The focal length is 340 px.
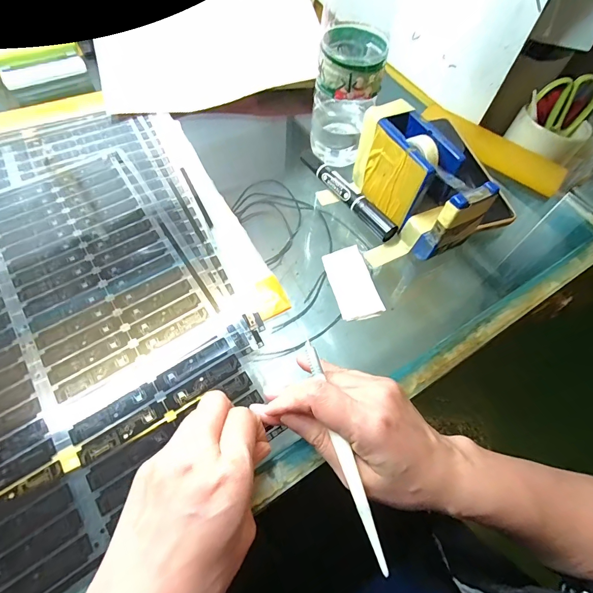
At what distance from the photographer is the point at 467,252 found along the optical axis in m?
0.559

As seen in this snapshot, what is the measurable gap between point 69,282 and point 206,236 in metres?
0.123

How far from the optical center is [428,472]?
0.693ft

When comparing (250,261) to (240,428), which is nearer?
(240,428)

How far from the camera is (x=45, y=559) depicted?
20.6cm

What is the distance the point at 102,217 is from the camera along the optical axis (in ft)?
1.092

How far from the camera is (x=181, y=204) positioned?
0.347 m

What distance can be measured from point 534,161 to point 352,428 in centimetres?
41.0

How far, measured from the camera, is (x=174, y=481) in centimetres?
18.0

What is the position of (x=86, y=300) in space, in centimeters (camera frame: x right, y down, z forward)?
(-17.6, 0.4, 28.8)

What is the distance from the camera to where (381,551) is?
0.637 feet

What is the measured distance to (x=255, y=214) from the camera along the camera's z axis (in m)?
0.560

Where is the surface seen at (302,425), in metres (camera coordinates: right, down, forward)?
(0.004, 0.085, 0.226)

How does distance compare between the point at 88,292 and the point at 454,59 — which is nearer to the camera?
the point at 88,292

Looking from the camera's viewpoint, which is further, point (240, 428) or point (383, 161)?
point (383, 161)

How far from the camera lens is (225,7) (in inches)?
19.72

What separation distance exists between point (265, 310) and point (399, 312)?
272 millimetres

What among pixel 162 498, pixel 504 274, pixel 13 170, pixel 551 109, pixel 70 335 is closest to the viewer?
pixel 162 498

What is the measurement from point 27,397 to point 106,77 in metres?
0.392

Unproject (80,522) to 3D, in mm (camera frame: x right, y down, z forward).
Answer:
(-136, 143, 217)

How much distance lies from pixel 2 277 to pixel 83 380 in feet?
0.423

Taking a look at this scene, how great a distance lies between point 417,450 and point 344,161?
324mm

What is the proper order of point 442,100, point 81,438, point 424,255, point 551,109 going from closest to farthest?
point 81,438
point 424,255
point 551,109
point 442,100
